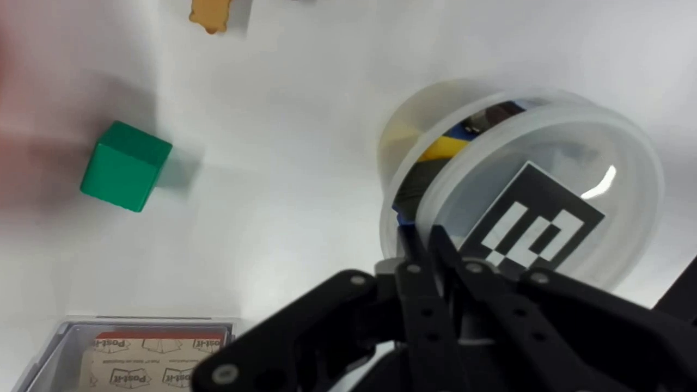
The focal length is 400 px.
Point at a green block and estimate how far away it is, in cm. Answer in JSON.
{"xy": [129, 154], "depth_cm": 19.0}
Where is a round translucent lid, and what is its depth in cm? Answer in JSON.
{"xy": [543, 197], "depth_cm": 16.3}
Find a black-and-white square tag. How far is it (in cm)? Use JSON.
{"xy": [538, 221], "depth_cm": 16.8}
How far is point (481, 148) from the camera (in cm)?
15.1
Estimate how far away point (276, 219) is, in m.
0.253
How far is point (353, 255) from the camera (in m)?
0.276
